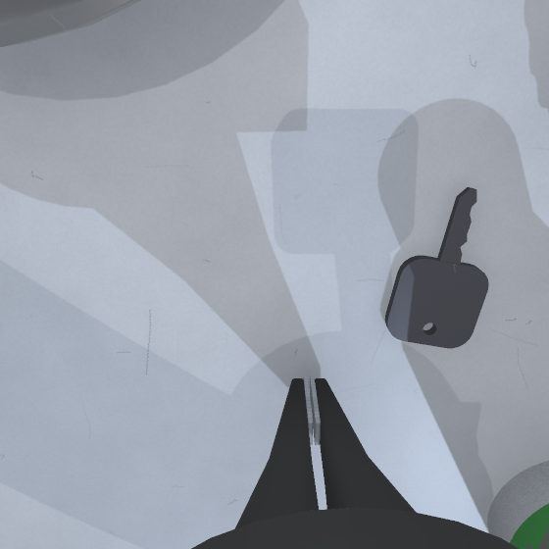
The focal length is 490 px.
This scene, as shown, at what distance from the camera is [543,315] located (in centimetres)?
14.9

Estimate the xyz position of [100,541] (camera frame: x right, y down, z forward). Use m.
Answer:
(-0.062, 0.095, 0.176)

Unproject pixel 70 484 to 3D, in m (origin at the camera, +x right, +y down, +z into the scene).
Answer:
(-0.070, 0.072, 0.167)

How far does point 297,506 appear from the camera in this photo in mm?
92

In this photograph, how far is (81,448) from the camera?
16.2 cm

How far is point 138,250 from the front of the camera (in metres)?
0.14

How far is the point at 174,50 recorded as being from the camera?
0.404ft

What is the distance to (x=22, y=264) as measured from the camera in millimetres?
141

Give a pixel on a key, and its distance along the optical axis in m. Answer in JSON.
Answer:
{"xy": [439, 288], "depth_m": 0.142}

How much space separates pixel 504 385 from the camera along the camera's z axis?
157 mm

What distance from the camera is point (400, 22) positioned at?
0.400ft
